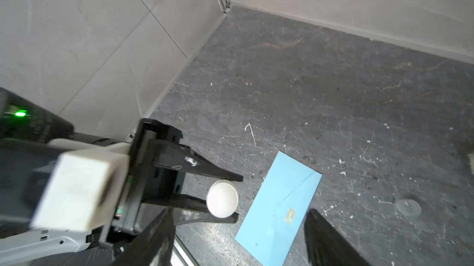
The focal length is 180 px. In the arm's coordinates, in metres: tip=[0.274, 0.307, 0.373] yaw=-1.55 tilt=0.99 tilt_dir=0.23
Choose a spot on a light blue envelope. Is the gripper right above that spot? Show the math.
Light blue envelope: at (282, 211)
Spot straight below the gripper: (284, 215)
Offset right in the picture ~ -0.003 m
Offset up in the picture ~ 0.007 m
Picture right, in the arm's axes = (cos(yaw), sin(yaw)) = (cos(-1.55), sin(-1.55)) = (0.021, -1.000)
Picture up, in the arm's axes = (-sin(yaw), cos(yaw)) = (1.000, 0.021)
Move = offset right * picture right + offset up * picture up = -0.003 * (0.021, -1.000) + 0.007 * (1.000, 0.021) = (0.007, 0.003) m
New position = tip + move = (0.274, 0.307) + (0.007, 0.003) = (0.281, 0.310) m
Distance to move = sqrt(0.007**2 + 0.003**2) = 0.008 m
Lined up (within 0.02 m)? 0.008 < 0.02, so yes
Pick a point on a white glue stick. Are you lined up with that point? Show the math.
White glue stick: at (222, 199)
Spot straight below the gripper: (284, 215)
Offset right in the picture ~ -0.022 m
Offset up in the picture ~ 0.010 m
Picture right, in the arm's axes = (cos(yaw), sin(yaw)) = (cos(-1.55), sin(-1.55)) = (0.021, -1.000)
Picture up, in the arm's axes = (-sin(yaw), cos(yaw)) = (1.000, 0.021)
Move = offset right * picture right + offset up * picture up = -0.022 * (0.021, -1.000) + 0.010 * (1.000, 0.021) = (0.010, 0.022) m
New position = tip + move = (0.274, 0.307) + (0.010, 0.022) = (0.284, 0.329) m
Distance to move = sqrt(0.010**2 + 0.022**2) = 0.024 m
Lined up (within 0.02 m)? 0.024 >= 0.02, so no
